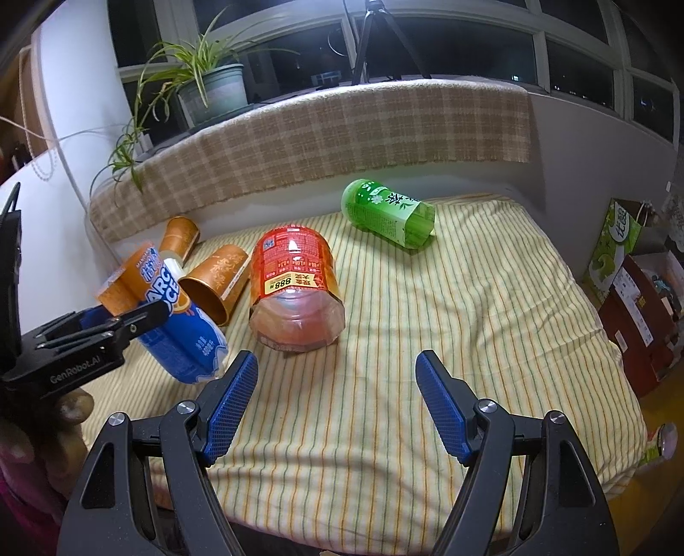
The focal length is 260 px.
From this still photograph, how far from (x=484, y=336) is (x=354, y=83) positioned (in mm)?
401

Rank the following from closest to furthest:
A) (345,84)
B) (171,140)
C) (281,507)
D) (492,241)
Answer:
1. (281,507)
2. (492,241)
3. (171,140)
4. (345,84)

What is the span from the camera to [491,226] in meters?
0.302

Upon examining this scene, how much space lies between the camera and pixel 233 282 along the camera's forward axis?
0.905 ft

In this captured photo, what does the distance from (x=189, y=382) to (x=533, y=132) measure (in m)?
0.579

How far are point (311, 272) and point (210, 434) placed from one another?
0.155 meters

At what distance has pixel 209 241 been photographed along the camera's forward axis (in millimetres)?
456

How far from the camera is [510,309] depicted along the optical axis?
0.215 m

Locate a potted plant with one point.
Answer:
(205,86)

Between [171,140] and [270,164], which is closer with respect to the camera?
[270,164]

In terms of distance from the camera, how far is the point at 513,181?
364 millimetres

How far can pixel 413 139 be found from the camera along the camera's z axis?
1.097ft

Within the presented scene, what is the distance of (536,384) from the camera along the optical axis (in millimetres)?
157

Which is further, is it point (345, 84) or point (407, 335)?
point (345, 84)

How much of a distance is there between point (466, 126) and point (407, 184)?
13.8 cm

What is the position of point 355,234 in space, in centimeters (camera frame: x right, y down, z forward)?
(2.6, -7.0, 36.4)

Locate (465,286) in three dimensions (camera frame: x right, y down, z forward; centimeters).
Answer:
(13.2, 0.2, 24.8)

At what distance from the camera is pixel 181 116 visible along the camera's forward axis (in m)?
0.837
